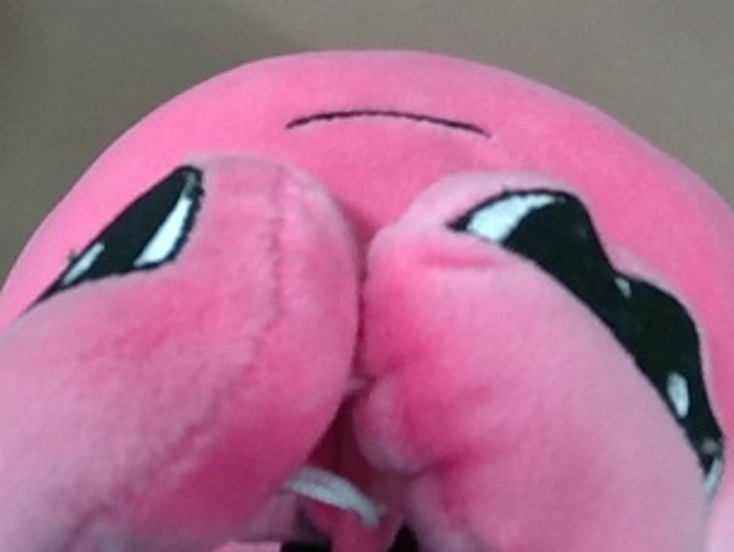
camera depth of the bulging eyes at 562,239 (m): 0.126
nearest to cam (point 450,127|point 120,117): point 450,127
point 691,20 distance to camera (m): 0.380
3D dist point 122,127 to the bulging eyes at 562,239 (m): 0.322
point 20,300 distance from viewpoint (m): 0.164
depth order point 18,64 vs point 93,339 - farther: point 18,64
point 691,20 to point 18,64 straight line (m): 0.289
